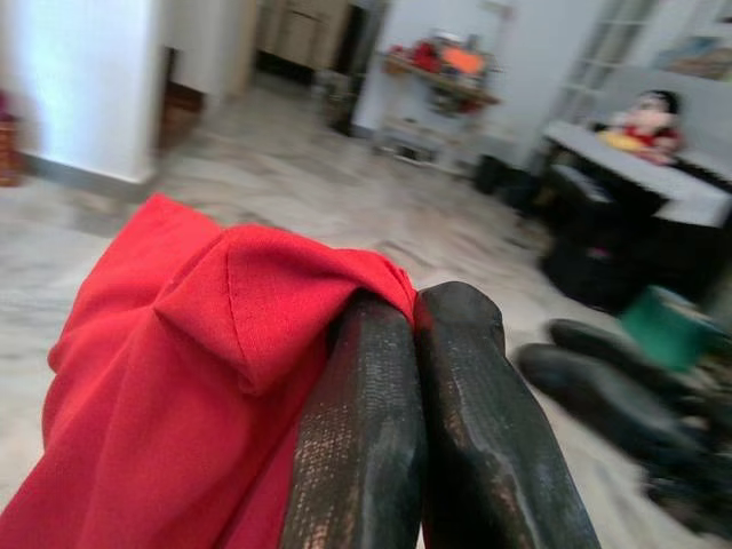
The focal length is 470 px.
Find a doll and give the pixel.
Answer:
[646,120]

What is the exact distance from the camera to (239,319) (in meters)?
0.08

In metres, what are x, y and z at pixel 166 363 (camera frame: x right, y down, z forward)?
(-0.039, 0.017, 0.089)

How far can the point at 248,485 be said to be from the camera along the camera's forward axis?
0.302ft

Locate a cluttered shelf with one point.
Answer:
(439, 64)

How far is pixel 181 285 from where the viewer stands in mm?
83

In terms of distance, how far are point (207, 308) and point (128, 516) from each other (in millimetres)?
44

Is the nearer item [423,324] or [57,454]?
[423,324]

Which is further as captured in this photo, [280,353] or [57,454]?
[57,454]

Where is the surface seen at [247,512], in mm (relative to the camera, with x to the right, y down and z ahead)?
(-24, 47, 91)

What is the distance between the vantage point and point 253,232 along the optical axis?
0.266 ft

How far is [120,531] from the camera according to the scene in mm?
87

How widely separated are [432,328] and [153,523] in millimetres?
65

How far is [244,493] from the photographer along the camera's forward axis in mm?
92

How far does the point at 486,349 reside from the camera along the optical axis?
0.07m

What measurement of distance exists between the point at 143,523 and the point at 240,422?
0.084 ft

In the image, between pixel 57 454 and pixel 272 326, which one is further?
pixel 57 454

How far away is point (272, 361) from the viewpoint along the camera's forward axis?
0.256ft

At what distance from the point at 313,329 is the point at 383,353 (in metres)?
0.02
